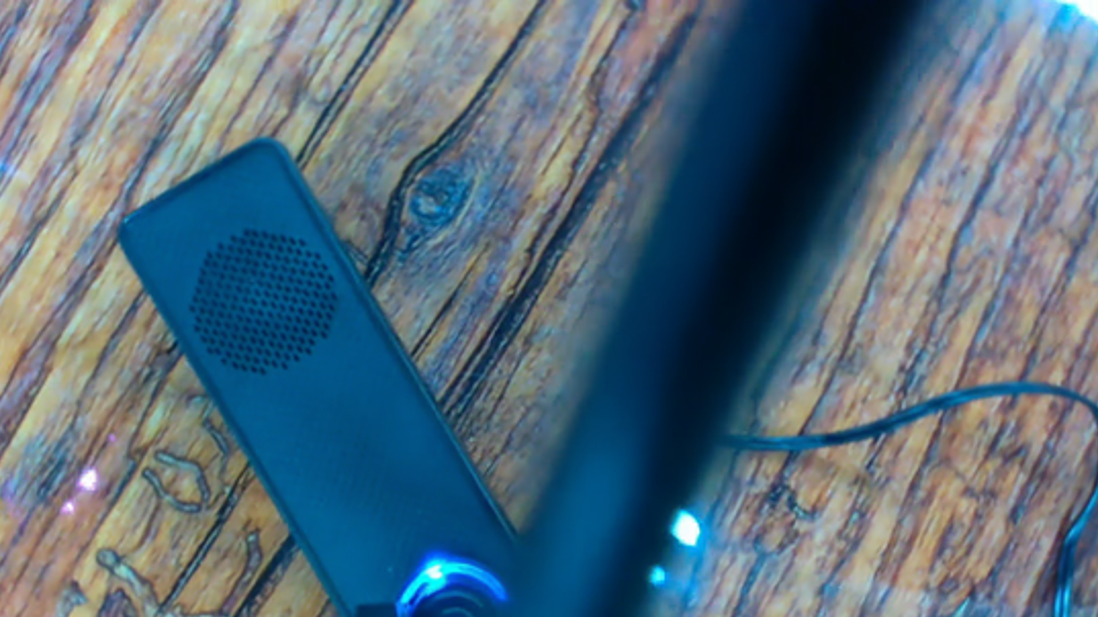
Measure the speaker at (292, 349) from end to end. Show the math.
Physical span ≈ 13.8 cm
Opposite edges: (191, 179), (422, 567)
Span in pixels = √((422 - 191)² + (567 - 179)²) = 452 px
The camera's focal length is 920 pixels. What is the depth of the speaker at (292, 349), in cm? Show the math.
Distance = focal length × physical span / span in pixels = 920 × 13.8 / 452 = 28.1 cm
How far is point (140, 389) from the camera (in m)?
0.34
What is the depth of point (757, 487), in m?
0.34
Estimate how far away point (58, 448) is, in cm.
33.6
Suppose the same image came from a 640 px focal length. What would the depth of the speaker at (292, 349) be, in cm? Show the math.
Distance = focal length × physical span / span in pixels = 640 × 13.8 / 452 = 19.5 cm
